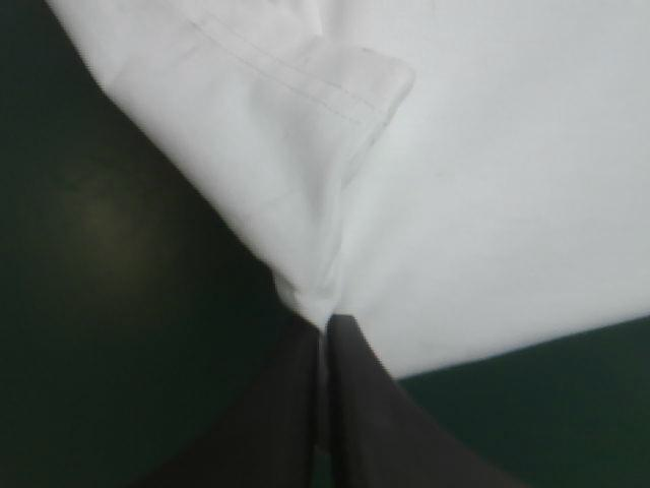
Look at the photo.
1. Which of pixel (58, 90) and pixel (211, 449) is the camera farther from?
pixel (58, 90)
2. Estimate depth: pixel (36, 43). (Unit: cm) Just the number.
17.4
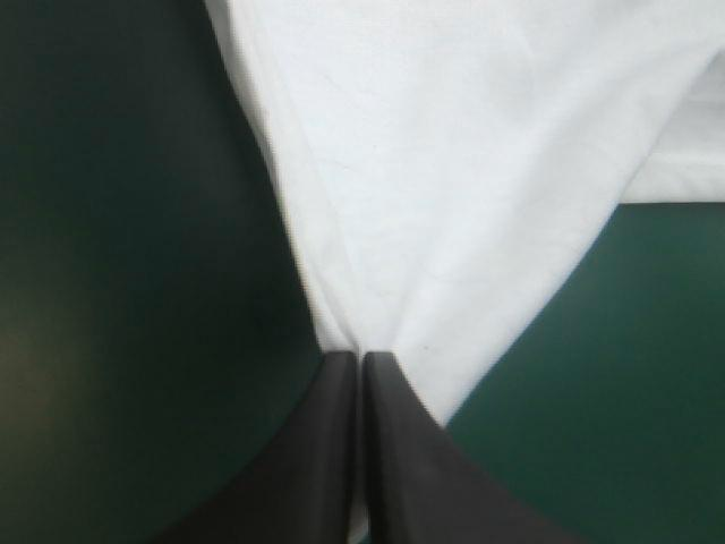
3. Estimate depth: pixel (404, 86). (Unit: cm) Just the number.
21.2
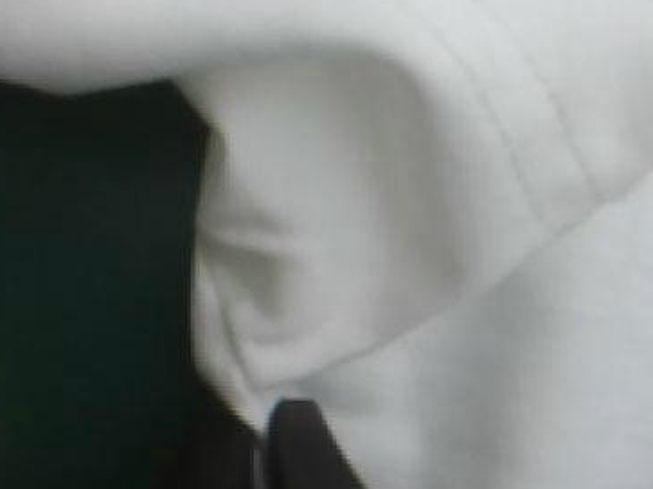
4. Estimate depth: the sleeve hem at (499, 81). (Unit: cm) Just the number.
11.4
